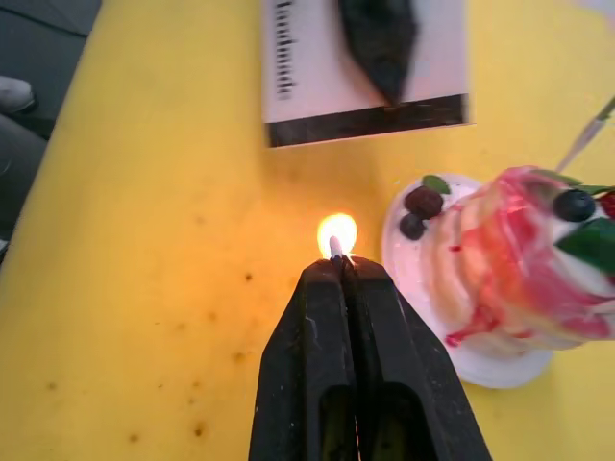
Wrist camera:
How far does point [163, 349] lie from the point of view of this shot? Measure in centimeters. Return JSON. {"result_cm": 15.7}
What's farther from the viewpoint: point [137, 278] or point [223, 97]? Return JSON. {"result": "point [223, 97]"}
How far off is point [273, 166] from whoever took this picture? Measure in centimeters. Return JSON. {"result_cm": 20.5}
Point [401, 268] or point [147, 350]: which one is farther away from the camera? Return JSON. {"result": "point [401, 268]"}
Compute the norm of the vector from point [147, 350] to point [273, 166]. Measure in centimeters. Return JSON. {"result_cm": 10.9}
how far away is point [586, 327] from the camera in this shot
Measure in centimeters. Return JSON. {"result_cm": 14.1}
What's the length of the vector from point [223, 97] to point [401, 268]? Measure in centimeters. Return JSON. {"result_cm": 13.7}
